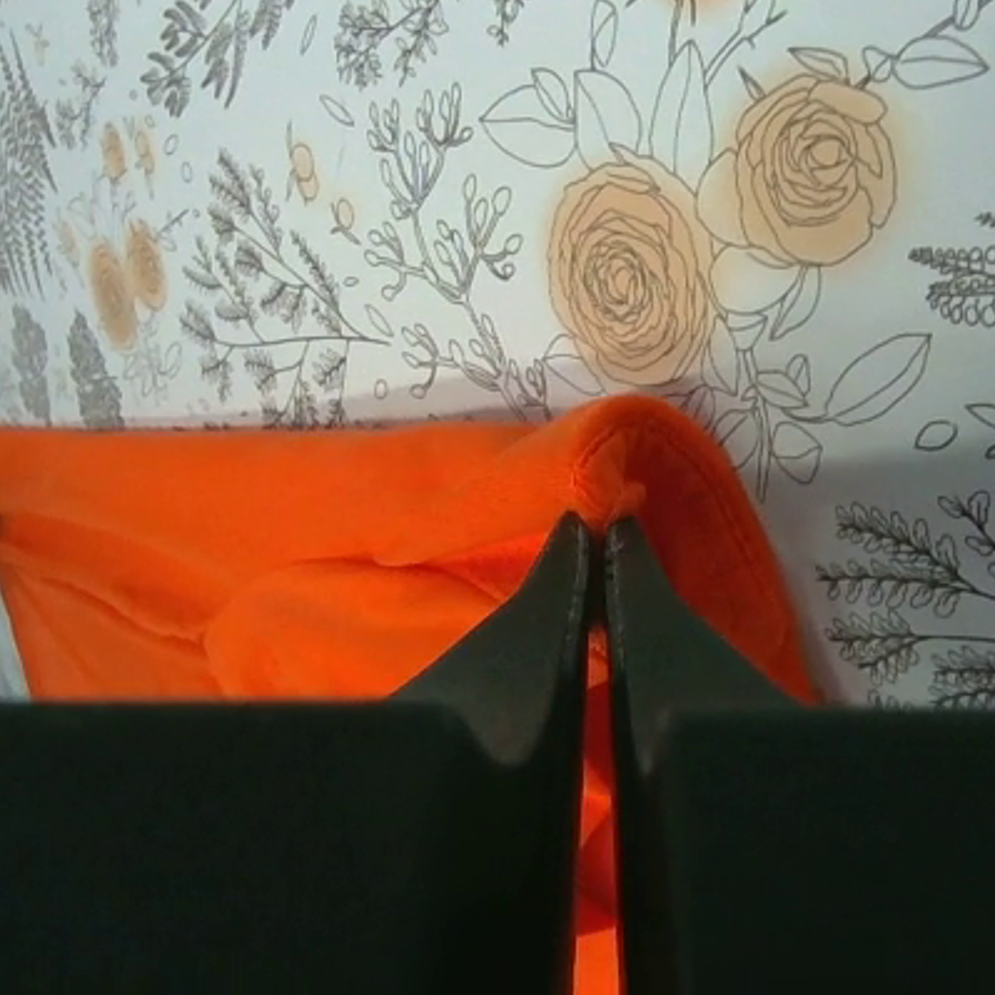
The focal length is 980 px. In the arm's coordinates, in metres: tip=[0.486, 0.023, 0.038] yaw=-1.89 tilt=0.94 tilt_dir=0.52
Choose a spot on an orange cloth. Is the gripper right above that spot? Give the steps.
Orange cloth: at (200, 564)
Spot straight below the gripper: (654, 511)
Offset right in the image ≈ -0.201 m
Offset up in the image ≈ -0.082 m
Image right, in the arm's axes = (cos(yaw), sin(yaw)) = (cos(-1.89), sin(-1.89)) = (-0.314, -0.949)
Image up, in the arm's axes = (-sin(yaw), cos(yaw)) = (0.949, -0.314)
Move = offset right × image right + offset up × image up = -0.201 × (-0.314, -0.949) + (-0.082) × (0.949, -0.314) = (-0.015, 0.216) m
New position = tip + move = (0.486, 0.023) + (-0.015, 0.216) = (0.471, 0.239) m
Distance to move = √((-0.015)² + 0.216²) = 0.217 m
Lined up (within 0.02 m)? 0.217 ≥ 0.02, so no
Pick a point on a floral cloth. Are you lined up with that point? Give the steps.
Floral cloth: at (938, 140)
Spot straight below the gripper: (654, 511)
Offset right in the image ≈ 0.038 m
Offset up in the image ≈ 0.058 m
Image right, in the arm's axes = (cos(yaw), sin(yaw)) = (cos(-1.89), sin(-1.89)) = (-0.314, -0.949)
Image up, in the arm's axes = (-sin(yaw), cos(yaw)) = (0.949, -0.314)
Move = offset right × image right + offset up × image up = 0.038 × (-0.314, -0.949) + 0.058 × (0.949, -0.314) = (0.043, -0.054) m
New position = tip + move = (0.486, 0.023) + (0.043, -0.054) = (0.529, -0.031) m
Distance to move = √(0.043² + (-0.054)²) = 0.069 m
Lined up (within 0.02 m)? 0.069 ≥ 0.02, so no
